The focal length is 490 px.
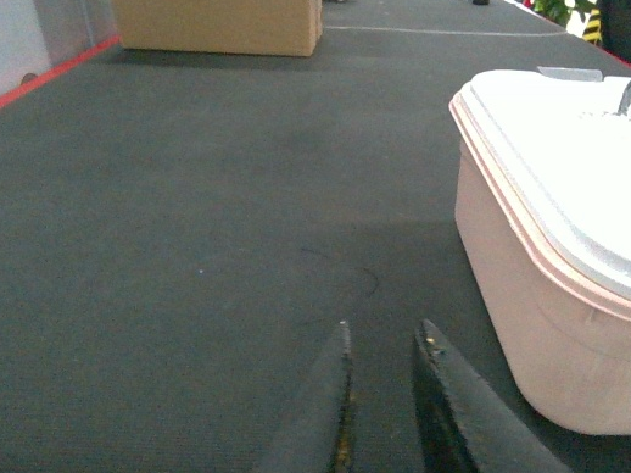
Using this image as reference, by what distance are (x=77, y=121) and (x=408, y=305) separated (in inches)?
25.73

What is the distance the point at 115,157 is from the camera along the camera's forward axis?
0.704 m

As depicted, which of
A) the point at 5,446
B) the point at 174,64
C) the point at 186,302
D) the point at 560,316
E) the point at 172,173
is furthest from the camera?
the point at 174,64

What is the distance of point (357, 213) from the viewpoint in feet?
1.883

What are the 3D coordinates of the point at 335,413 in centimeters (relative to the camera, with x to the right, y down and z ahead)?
(0.3, 2.6, 7.2)

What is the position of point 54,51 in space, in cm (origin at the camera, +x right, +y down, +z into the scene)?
(-56.1, -39.9, 108.2)

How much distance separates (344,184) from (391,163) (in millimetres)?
92

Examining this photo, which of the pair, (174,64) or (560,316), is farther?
(174,64)

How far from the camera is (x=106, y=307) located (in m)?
0.446

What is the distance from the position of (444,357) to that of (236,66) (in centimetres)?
109.4

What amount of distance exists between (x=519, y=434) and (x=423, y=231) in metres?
0.483

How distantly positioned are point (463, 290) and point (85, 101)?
0.756 m

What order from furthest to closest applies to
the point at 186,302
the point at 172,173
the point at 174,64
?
the point at 174,64
the point at 172,173
the point at 186,302

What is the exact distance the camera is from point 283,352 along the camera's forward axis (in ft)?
1.311

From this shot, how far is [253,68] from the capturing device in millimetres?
1068

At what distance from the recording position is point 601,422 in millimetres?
306

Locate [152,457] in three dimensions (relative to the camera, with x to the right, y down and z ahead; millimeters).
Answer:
(-108, 148, 335)

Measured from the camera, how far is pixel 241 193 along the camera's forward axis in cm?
61.6

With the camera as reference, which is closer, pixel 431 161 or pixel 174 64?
pixel 431 161

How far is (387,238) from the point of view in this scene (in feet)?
1.740

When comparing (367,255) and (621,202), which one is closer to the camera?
(621,202)

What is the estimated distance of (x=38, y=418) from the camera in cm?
35.9

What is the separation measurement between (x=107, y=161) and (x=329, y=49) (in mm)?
728
